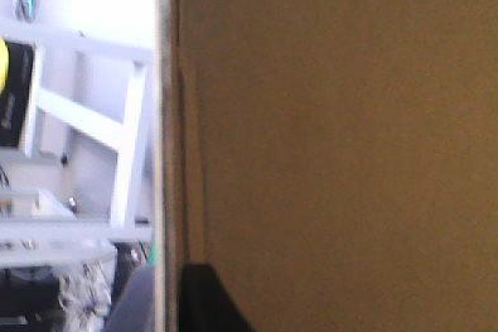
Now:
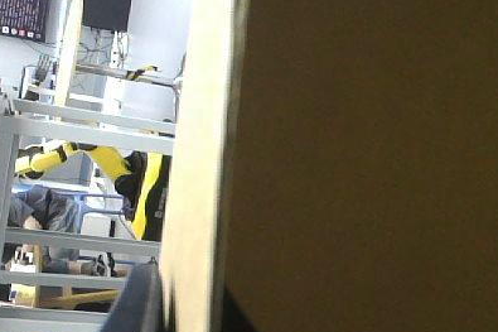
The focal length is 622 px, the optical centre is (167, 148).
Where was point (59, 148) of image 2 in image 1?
out of view
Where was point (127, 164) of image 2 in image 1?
out of view
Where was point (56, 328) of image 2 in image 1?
out of view
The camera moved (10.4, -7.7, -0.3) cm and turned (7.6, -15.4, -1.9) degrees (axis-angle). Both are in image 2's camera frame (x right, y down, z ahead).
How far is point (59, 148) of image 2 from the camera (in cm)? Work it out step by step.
Same point in image 1: out of view, so can't triangulate
Depth by eye ≈ 345.9 cm
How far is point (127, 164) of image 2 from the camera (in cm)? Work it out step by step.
Same point in image 1: out of view, so can't triangulate
Depth by eye ≈ 377.8 cm
